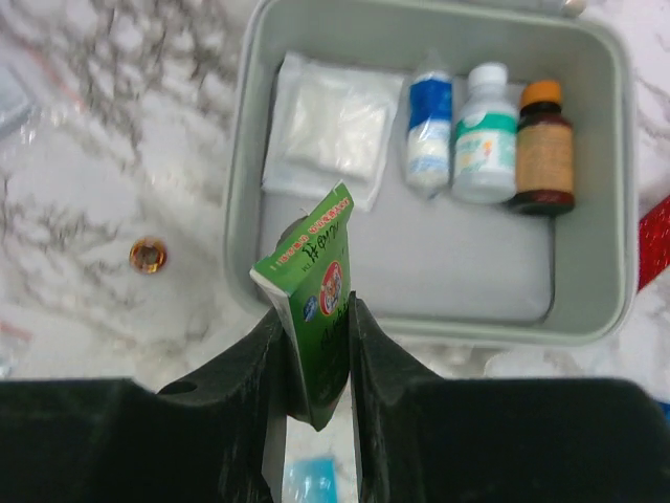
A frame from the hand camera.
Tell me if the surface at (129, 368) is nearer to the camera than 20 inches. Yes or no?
yes
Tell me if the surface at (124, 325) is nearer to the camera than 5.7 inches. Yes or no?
no
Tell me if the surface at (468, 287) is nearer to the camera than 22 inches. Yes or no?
yes
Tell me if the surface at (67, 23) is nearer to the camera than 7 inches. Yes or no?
no
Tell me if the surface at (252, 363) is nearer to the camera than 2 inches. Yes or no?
no
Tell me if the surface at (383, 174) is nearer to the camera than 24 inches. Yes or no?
yes
